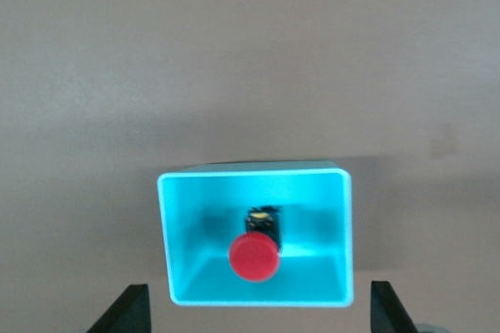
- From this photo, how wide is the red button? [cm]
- 3.6cm
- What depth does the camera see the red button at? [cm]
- 27.4cm
